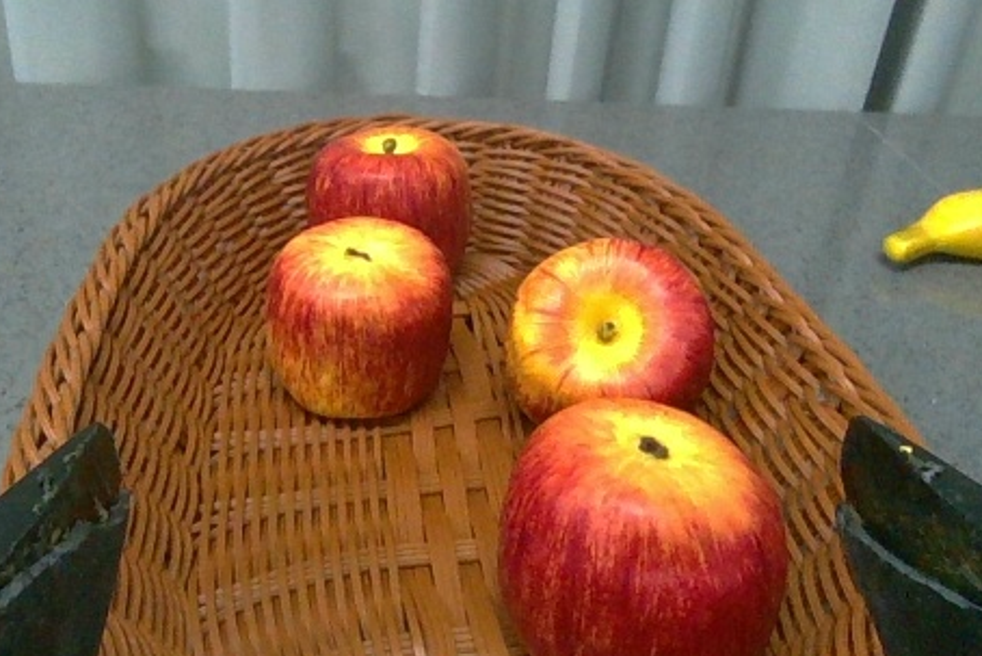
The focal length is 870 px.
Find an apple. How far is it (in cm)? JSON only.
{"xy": [643, 531], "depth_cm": 18.9}
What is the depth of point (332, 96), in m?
0.665
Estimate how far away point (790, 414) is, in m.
0.268
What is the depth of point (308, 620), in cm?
23.8
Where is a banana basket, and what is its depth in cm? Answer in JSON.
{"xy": [308, 607], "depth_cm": 24.1}
